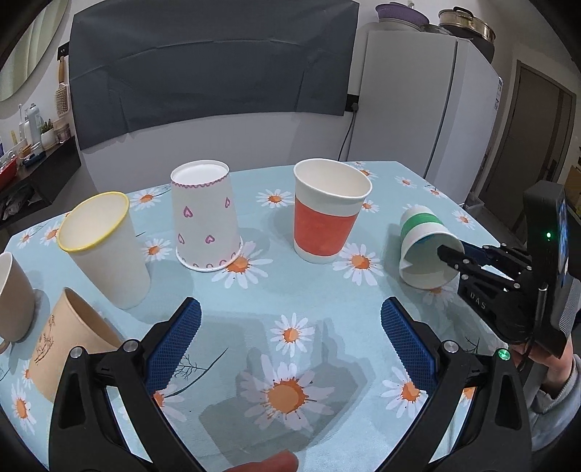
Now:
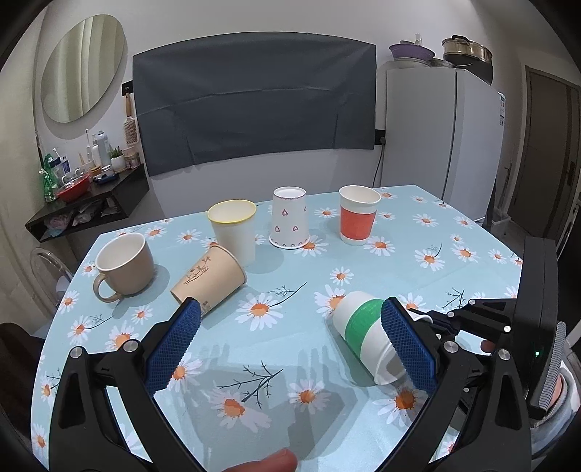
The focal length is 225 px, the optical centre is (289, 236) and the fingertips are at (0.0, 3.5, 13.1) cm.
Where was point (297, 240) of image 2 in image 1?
[217, 256]
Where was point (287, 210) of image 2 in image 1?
[191, 209]
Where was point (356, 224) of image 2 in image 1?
[322, 231]
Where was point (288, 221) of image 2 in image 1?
[197, 226]
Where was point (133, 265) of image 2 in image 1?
[4, 300]
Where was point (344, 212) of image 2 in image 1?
[301, 210]
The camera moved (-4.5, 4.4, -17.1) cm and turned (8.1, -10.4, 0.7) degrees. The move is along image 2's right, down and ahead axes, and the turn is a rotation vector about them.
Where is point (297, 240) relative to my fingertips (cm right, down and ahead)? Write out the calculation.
Same point in image 1: (217, 256)
Lens distortion: small
Corrected for the turn = (217, 256) rotated by (-8.1, 10.4, -0.7) degrees = (259, 288)
Disparity in y = 288 - 240 = 48 px
Pixels from centre = 288 - 236 = 52 px
Depth = (focal length * move down - pixels from centre * move ahead) / disparity = (225 * 4.4 - 52 * (-17.1)) / 48 = (990 - (-889.2)) / 48 = 1879.2 / 48 = 39.1 cm
Right of the camera = (x - centre x) * depth / focal length = (297 - 289) * 39.1 / 225 = 1.4 cm
Down from the camera = (y - centre y) * depth / focal length = (240 - 236) * 39.1 / 225 = 0.7 cm
Offset = (right, down, depth) - fingertips = (1.4, 0.7, 39.1) - (0.0, 3.5, 13.1) = (1.4, -2.8, 26.0) cm
Between the fingers? no
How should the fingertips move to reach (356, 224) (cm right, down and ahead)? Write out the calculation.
Same point in image 1: (322, 231)
Lens distortion: small
Corrected for the turn = (322, 231) rotated by (-8.1, 10.4, -0.7) degrees = (366, 263)
Disparity in y = 263 - 224 = 39 px
Pixels from centre = 263 - 236 = 27 px
Depth = (focal length * move down - pixels from centre * move ahead) / disparity = (225 * 4.4 - 27 * (-17.1)) / 39 = (990 - (-461.7)) / 39 = 1451.7 / 39 = 37.2 cm
Right of the camera: about 11.4 cm
Down from the camera: about -2.1 cm
Offset = (right, down, depth) - fingertips = (11.4, -2.1, 37.2) - (0.0, 3.5, 13.1) = (11.4, -5.6, 24.1) cm
Between the fingers? no
